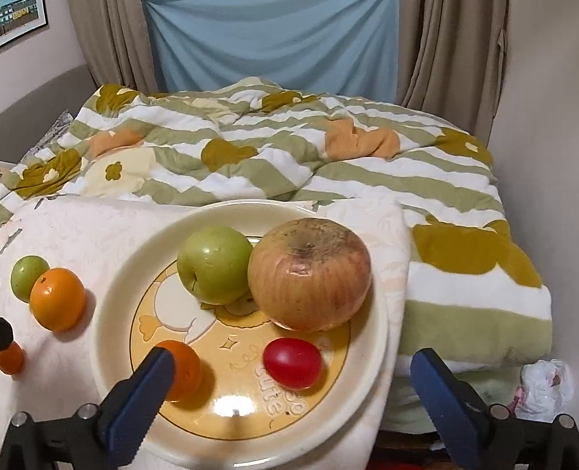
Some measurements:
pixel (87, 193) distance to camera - 692 mm
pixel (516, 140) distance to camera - 691 mm
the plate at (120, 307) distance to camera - 181 mm
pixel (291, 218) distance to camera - 225 mm
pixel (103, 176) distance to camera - 707 mm
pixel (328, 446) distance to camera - 123 mm
